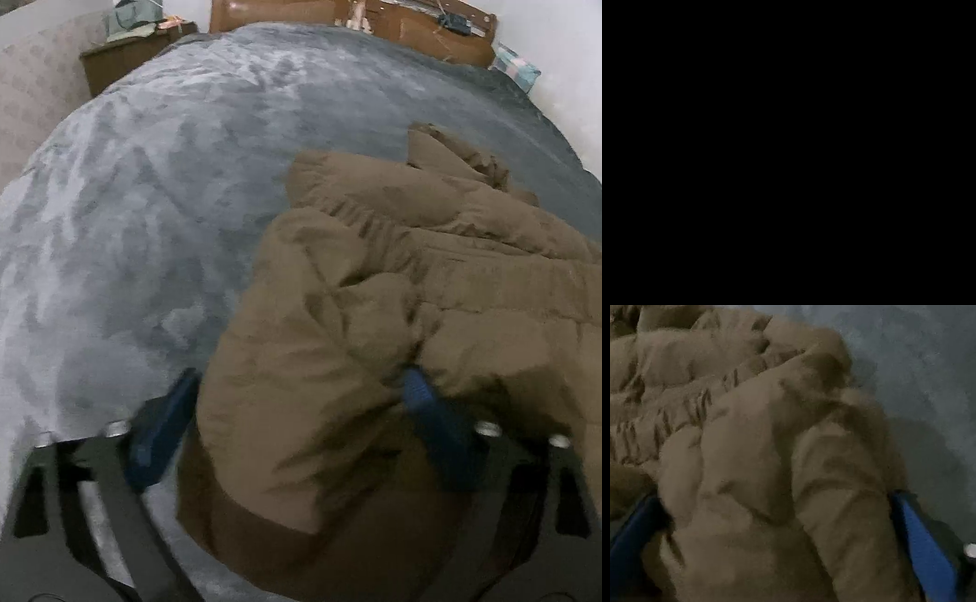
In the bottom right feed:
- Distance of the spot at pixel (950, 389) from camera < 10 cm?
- No
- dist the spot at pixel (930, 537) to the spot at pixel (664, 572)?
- 9.2 cm
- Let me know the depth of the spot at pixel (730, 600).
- 8.5 cm
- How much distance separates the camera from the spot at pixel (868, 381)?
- 25.4 cm
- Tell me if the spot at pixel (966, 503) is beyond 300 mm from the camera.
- No
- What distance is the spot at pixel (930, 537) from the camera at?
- 8.0 cm
